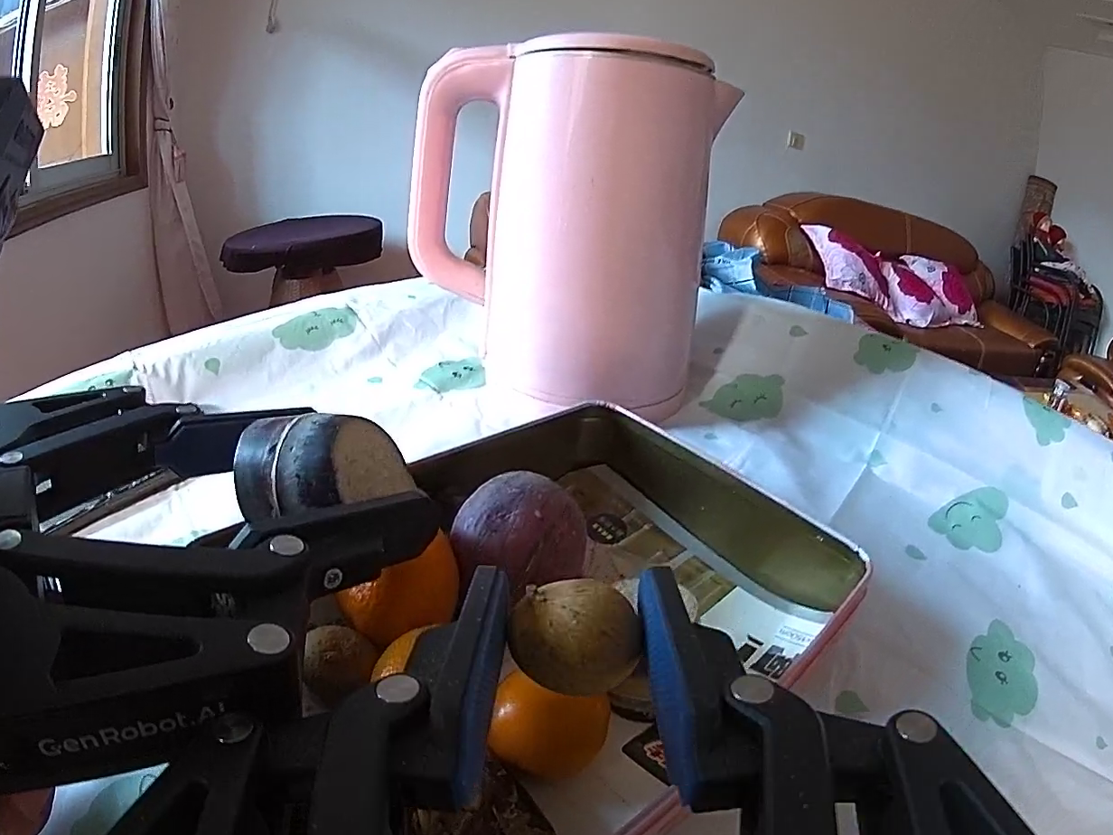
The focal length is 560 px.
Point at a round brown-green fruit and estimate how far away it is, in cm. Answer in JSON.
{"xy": [576, 635], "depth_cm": 10.5}
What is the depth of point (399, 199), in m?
2.114
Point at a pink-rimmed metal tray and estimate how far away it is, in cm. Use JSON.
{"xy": [779, 523], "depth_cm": 20.4}
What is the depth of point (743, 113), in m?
2.281
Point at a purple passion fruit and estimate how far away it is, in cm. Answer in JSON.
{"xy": [522, 528], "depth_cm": 18.1}
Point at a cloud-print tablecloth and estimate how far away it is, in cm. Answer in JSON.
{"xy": [1014, 540], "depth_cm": 25.1}
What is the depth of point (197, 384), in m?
0.313
